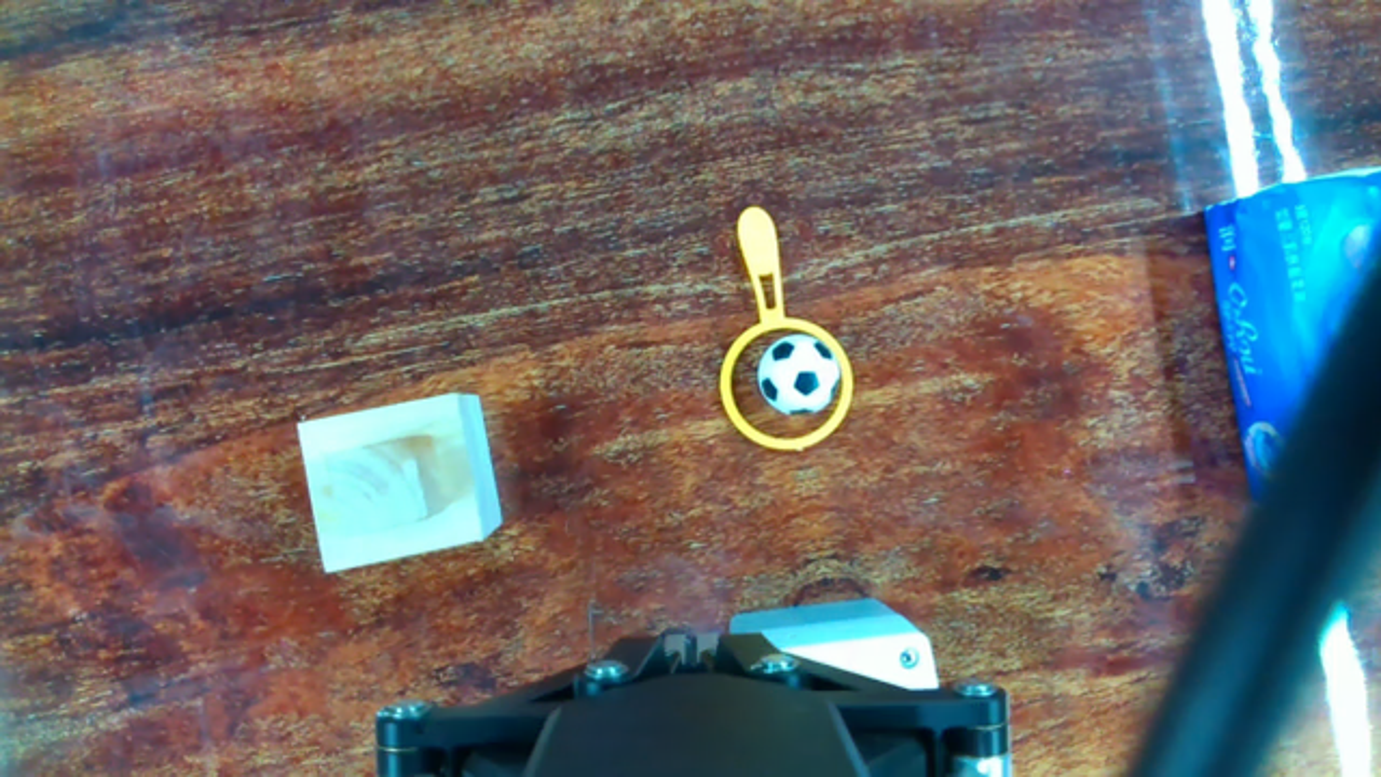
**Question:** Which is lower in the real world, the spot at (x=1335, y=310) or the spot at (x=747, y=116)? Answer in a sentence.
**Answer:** The spot at (x=747, y=116) is lower.

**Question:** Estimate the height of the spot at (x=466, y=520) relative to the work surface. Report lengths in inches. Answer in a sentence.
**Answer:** Its height is 2.3 inches.

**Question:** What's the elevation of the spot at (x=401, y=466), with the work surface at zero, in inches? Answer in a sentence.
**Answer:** It's 3.4 inches up.

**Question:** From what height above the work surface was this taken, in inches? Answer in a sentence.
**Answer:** The camera is at 17.0 inches.

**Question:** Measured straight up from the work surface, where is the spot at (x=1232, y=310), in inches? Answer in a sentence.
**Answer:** Its height is 0.6 inches.

